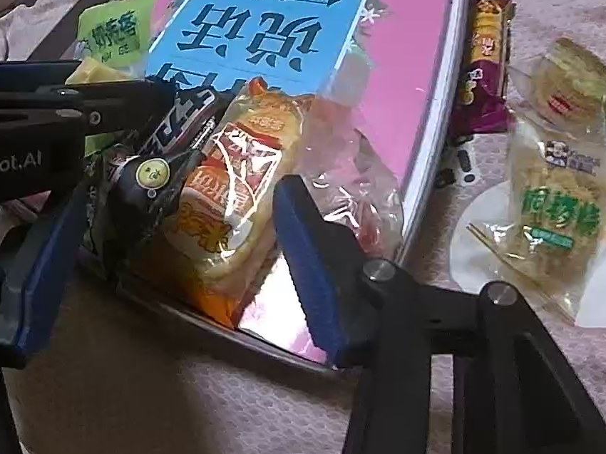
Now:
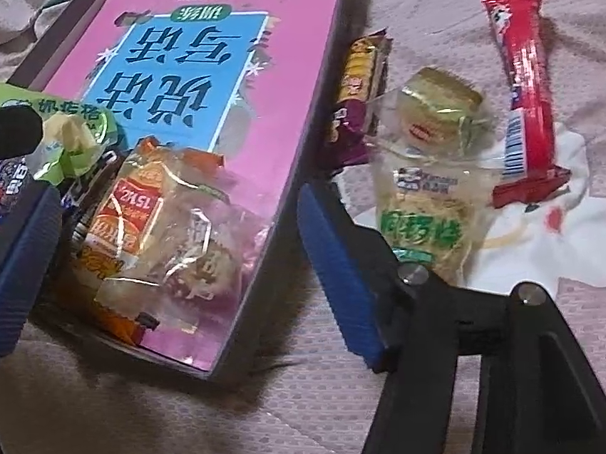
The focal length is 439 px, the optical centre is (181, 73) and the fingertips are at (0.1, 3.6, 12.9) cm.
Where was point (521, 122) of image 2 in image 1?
out of view
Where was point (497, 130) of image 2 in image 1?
out of view
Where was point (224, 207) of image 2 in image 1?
[352, 165]
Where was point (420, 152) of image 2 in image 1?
[557, 128]
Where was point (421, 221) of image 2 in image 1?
[566, 202]
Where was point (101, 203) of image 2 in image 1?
[203, 151]
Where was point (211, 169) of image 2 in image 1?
[335, 120]
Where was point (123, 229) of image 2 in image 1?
[233, 184]
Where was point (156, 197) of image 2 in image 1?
[274, 148]
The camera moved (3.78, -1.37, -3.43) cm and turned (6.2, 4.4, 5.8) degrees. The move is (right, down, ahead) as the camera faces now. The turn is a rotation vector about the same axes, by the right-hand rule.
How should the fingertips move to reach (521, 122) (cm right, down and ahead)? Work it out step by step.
Same point in image 1: out of view, so can't triangulate
Depth ≈ 14.3 cm
Right of the camera ≈ 14.3 cm
Down from the camera ≈ 2.1 cm
From the fingertips = (right, down, depth) − fingertips = (14.3, 2.1, 14.3) − (0.1, 3.6, 12.9) = (14.2, -1.5, 1.4) cm
Between the fingers? no
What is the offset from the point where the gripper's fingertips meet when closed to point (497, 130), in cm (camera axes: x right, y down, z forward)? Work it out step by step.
Same point in image 1: out of view, so can't triangulate
Depth ≈ 16.5 cm
Right of the camera ≈ 14.8 cm
Down from the camera ≈ 2.7 cm
From the fingertips = (right, down, depth) − fingertips = (14.8, 2.7, 16.5) − (0.1, 3.6, 12.9) = (14.7, -0.9, 3.6) cm
Between the fingers? no
